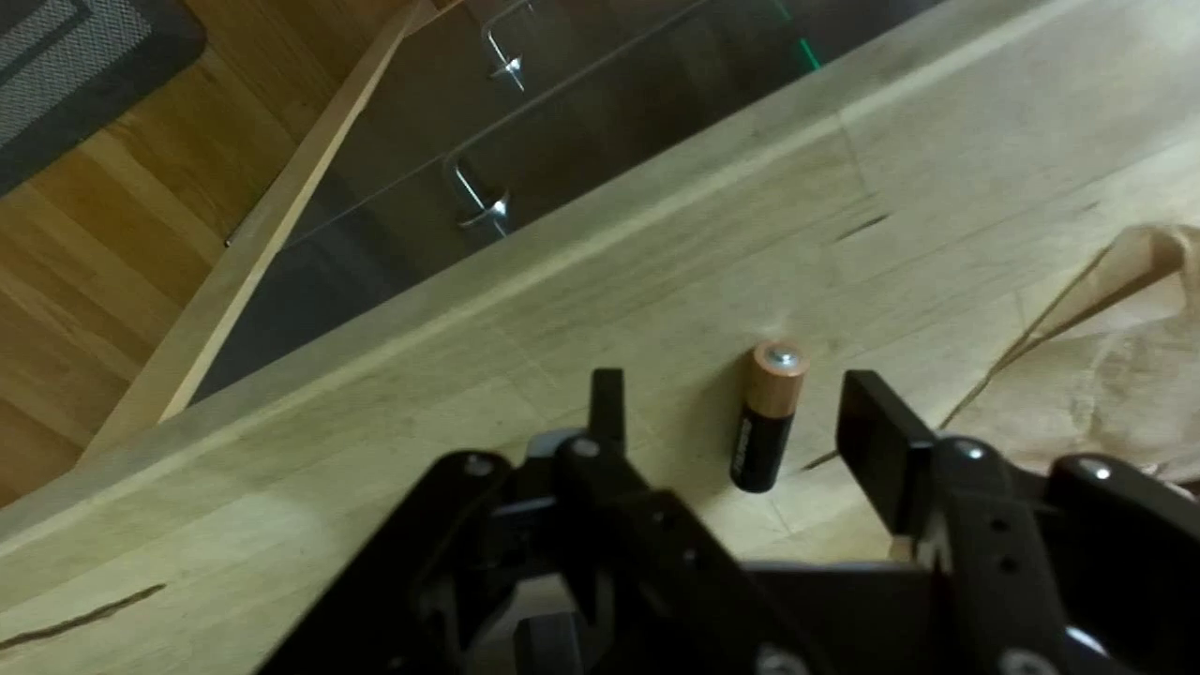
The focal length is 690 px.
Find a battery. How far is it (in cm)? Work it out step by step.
Pixel: (776, 359)
Edge pixels: (741, 412), (792, 420)
Apparent span = √((792 − 741)² + (420 − 412)²) = 52 px
Physical span ≈ 1.3 cm
Depth = focal length × physical span ÷ apparent span = 690 × 1.3 ÷ 52 = 17.2 cm
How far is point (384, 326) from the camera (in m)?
0.185
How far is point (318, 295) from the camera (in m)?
0.328
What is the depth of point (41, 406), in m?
1.396
